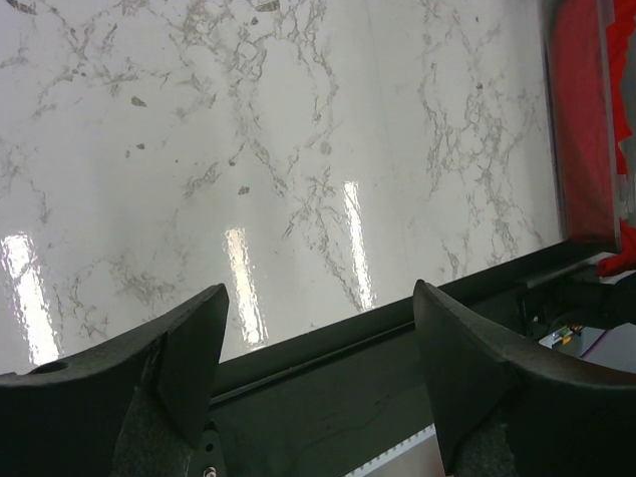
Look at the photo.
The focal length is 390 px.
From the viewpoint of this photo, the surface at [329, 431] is 0.376 m away.
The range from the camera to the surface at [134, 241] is 0.298 m.
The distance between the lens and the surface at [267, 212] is 0.350 m.
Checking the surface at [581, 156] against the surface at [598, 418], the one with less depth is the surface at [598, 418].
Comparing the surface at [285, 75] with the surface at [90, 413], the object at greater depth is the surface at [285, 75].
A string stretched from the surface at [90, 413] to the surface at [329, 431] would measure 0.356 m.
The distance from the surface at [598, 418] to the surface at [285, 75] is 0.359 m.
